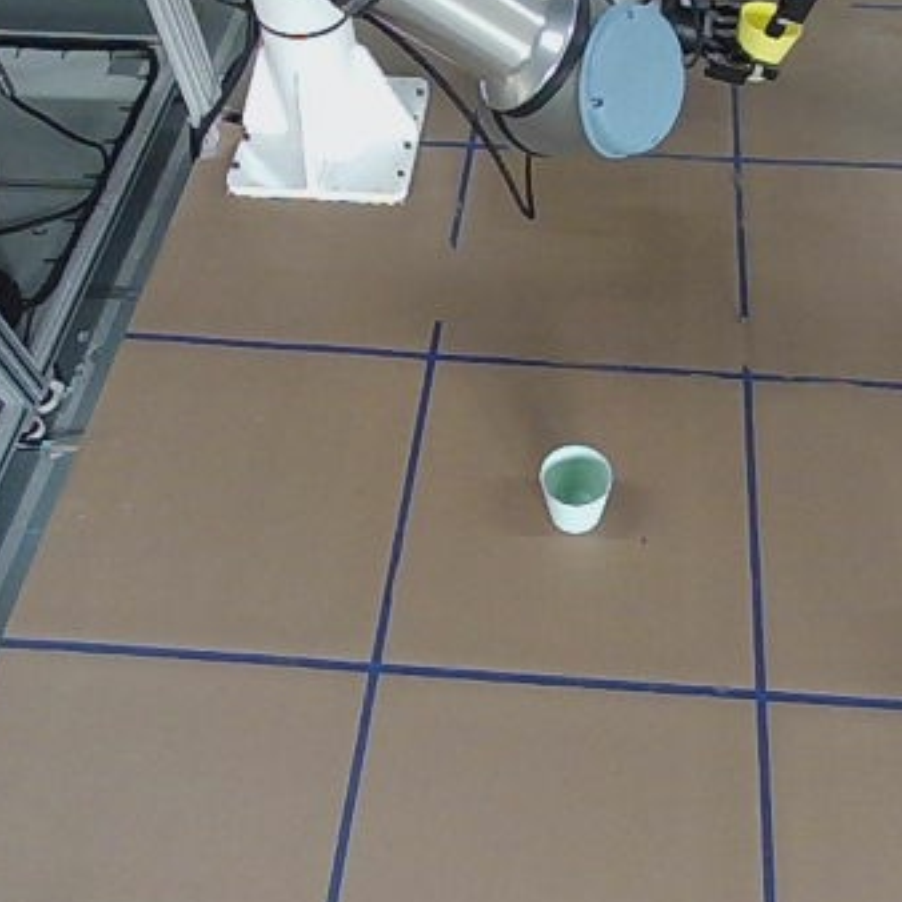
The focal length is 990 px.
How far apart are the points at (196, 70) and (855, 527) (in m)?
1.070
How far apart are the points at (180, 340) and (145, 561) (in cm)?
31.0
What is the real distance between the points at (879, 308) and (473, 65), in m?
0.752
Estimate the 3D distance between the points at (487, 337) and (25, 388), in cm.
135.0
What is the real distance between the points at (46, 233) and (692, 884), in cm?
214.9
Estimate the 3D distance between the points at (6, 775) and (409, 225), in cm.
81.3
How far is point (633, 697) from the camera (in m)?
1.003
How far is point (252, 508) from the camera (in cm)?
112.8
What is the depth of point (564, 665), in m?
1.025
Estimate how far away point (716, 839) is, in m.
0.931
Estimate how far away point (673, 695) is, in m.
1.006
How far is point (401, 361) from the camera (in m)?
1.252
